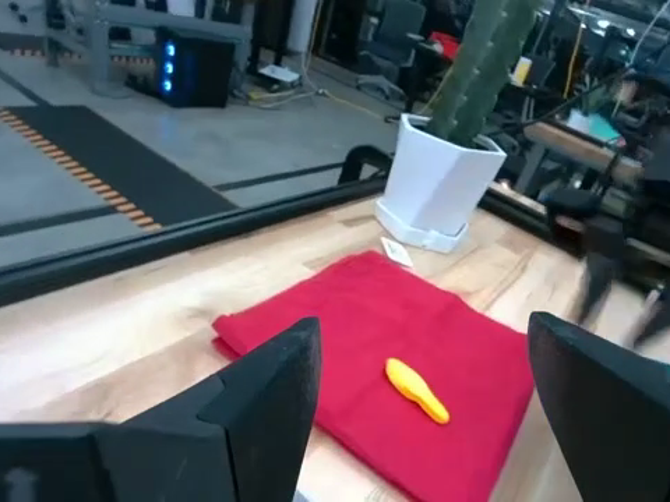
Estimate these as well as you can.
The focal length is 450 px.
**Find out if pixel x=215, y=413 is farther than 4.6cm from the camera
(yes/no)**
yes

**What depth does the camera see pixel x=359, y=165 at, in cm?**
That's 76.0cm.

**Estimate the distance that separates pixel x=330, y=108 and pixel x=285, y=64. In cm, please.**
They're about 61.7cm apart.

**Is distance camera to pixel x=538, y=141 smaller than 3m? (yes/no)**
yes

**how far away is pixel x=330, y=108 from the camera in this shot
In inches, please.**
Roughly 171.8in from the viewpoint.

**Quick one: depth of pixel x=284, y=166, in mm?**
The camera is 2849mm from pixel x=284, y=166.

